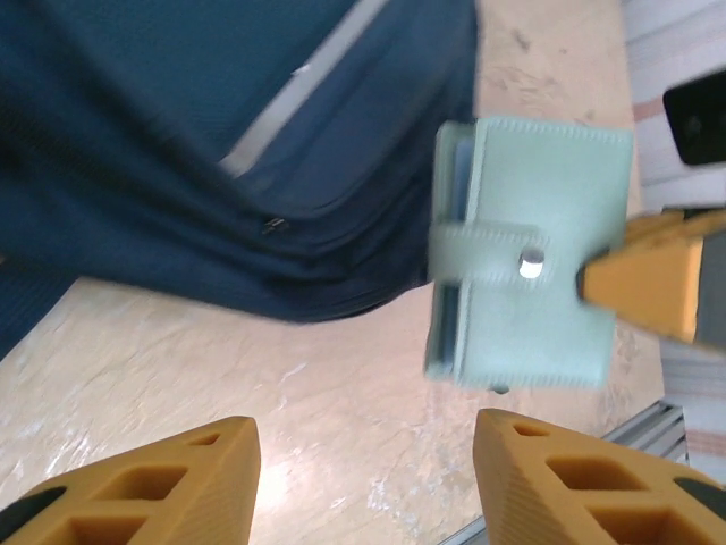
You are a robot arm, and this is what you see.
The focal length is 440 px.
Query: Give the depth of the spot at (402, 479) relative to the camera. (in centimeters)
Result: It's 30.0 centimeters away.
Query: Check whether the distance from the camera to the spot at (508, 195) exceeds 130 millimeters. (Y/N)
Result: Y.
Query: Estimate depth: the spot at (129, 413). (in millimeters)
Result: Roughly 198 millimeters from the viewpoint.
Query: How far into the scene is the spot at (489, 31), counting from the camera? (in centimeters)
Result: About 42.0 centimeters from the camera.
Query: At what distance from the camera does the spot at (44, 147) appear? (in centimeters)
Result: It's roughly 14.3 centimeters from the lens.
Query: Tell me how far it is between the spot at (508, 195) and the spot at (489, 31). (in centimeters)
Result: They're about 32.5 centimeters apart.
